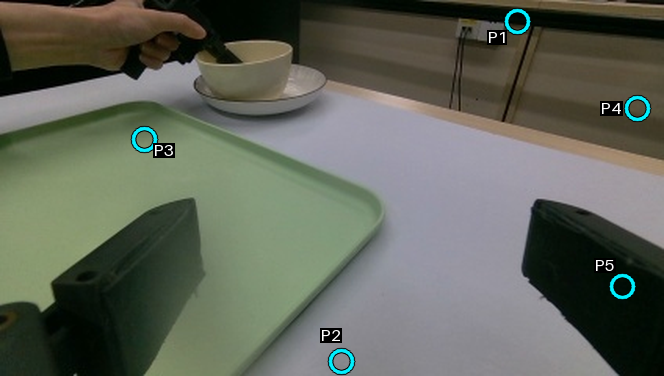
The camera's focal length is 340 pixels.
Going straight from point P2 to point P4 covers 1.495 meters.
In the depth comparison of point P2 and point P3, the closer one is point P2.
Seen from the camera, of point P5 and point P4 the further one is point P4.
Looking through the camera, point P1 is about 1.108 meters away.
